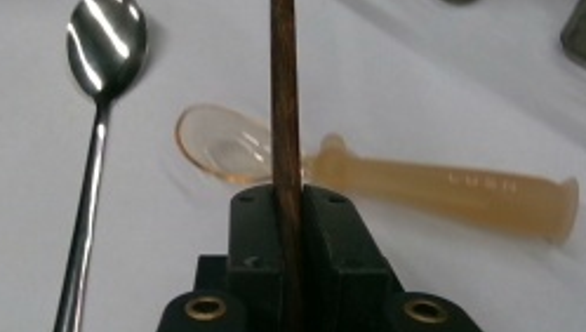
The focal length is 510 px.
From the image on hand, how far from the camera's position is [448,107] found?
0.198 meters

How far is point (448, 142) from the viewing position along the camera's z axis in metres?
0.189

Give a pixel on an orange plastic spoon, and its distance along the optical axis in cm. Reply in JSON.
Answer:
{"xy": [443, 189], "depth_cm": 16.7}

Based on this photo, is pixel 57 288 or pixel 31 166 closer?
pixel 57 288

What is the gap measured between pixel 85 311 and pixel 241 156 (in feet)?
0.252

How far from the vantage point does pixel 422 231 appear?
0.561ft

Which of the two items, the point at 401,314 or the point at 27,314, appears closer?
the point at 401,314

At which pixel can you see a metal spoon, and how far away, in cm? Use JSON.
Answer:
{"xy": [95, 142], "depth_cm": 19.7}

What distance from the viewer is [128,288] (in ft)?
0.536

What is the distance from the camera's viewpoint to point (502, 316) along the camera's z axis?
0.509 feet

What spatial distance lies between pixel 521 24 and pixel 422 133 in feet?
0.227

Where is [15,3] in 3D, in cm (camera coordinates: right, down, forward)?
(-14.2, -8.3, 24.9)

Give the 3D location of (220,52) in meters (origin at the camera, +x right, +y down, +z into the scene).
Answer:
(-0.032, -0.048, 0.220)

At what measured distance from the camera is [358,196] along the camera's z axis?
180 mm

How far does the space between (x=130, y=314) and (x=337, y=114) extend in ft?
0.342

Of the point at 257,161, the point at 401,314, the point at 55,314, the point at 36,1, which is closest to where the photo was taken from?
the point at 401,314

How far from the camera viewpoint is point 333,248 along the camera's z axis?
7.9 cm

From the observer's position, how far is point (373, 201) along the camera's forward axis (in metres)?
0.178

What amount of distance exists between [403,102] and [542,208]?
6.4 centimetres

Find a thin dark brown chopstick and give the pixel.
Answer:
(281, 48)
